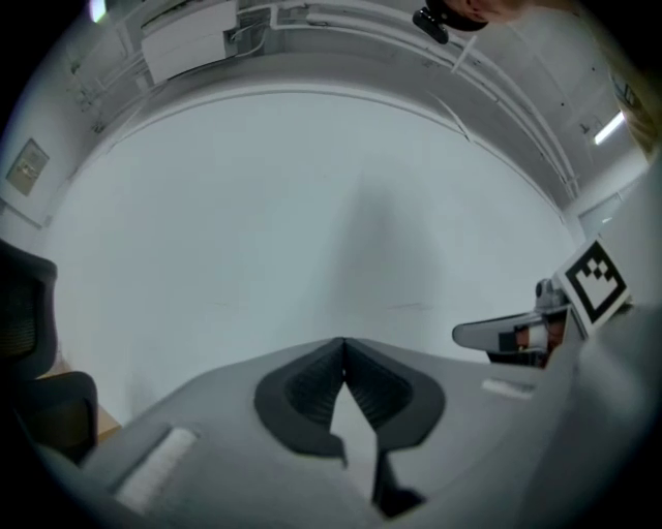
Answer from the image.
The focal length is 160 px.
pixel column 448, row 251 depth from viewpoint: 13.3 inches.
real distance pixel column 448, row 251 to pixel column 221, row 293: 19.6 inches.
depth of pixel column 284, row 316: 9.7 inches.
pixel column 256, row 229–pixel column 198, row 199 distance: 7.1 inches.
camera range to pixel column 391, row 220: 13.1 inches.
